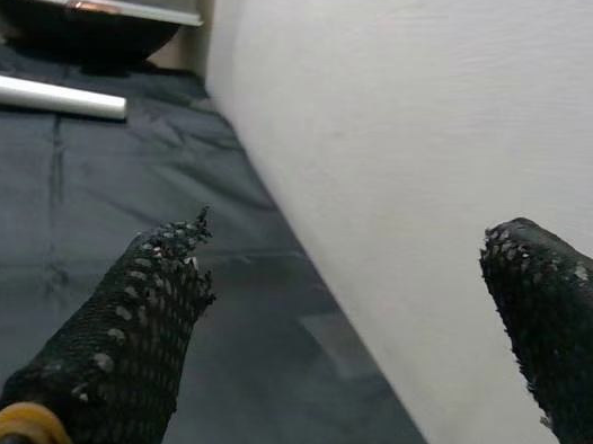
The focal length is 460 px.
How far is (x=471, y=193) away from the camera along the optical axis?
0.283 m

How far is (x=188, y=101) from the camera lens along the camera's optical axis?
0.739 m

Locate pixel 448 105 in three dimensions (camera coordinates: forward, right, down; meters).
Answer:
(0.299, 0.099, -0.077)

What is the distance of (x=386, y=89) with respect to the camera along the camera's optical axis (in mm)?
356

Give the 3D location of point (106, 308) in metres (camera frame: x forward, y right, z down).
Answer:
(0.068, -0.028, 0.013)

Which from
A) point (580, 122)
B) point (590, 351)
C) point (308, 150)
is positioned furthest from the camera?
point (308, 150)

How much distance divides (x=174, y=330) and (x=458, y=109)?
262 mm

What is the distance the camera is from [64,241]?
36.2 cm

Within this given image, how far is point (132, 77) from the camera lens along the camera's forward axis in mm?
781

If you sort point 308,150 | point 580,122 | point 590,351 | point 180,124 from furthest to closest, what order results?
point 180,124, point 308,150, point 580,122, point 590,351

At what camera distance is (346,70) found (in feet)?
1.330

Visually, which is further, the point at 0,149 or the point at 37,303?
the point at 0,149

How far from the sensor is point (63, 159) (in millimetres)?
481

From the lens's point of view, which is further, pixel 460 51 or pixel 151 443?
pixel 460 51

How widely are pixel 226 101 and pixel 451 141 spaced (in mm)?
470

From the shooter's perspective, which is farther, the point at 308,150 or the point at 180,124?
the point at 180,124

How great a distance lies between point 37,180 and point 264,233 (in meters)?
0.218

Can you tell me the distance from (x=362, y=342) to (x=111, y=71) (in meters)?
0.669

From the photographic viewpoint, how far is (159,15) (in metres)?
0.755

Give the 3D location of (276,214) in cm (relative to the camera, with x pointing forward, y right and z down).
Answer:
(48.0, -2.1, -0.8)

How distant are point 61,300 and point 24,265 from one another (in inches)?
1.92

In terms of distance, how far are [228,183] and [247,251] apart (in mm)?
133

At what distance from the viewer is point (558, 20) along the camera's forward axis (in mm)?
230
